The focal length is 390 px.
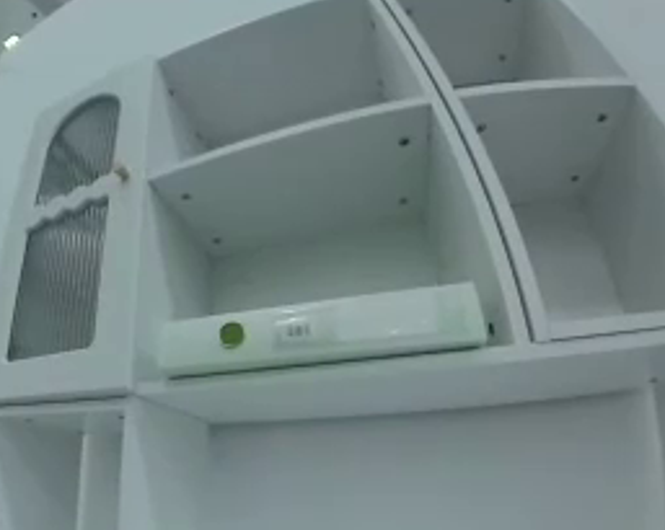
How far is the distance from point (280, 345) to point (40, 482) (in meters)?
0.489

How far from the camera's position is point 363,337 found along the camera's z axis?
1.217ft

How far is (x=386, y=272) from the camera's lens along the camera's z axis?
0.674m

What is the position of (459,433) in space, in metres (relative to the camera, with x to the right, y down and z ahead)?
(0.189, 0.221, 0.552)

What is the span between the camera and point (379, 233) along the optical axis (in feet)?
2.323

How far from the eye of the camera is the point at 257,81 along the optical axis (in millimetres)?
774

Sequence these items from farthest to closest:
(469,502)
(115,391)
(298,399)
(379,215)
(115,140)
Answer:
1. (379,215)
2. (115,140)
3. (469,502)
4. (298,399)
5. (115,391)

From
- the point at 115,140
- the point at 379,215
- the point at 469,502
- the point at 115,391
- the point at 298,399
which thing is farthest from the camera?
the point at 379,215

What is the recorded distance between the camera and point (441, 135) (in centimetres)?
51.0

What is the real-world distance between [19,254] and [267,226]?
0.420m

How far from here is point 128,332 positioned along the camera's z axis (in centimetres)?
39.7

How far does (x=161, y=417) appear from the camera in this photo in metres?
0.417

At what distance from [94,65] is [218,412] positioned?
1454 millimetres

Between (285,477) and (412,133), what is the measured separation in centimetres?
50.2

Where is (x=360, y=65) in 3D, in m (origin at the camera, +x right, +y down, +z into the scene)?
(0.074, -0.381, 0.792)

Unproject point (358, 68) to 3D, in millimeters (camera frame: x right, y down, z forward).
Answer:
(69, -378, 796)

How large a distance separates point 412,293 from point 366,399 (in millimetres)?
152

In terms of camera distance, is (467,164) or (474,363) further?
(467,164)

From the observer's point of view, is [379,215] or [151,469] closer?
[151,469]

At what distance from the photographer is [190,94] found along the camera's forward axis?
2.473 ft

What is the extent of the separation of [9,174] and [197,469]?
1.339m

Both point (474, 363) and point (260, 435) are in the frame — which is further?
point (260, 435)

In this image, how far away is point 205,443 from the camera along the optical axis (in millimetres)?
539
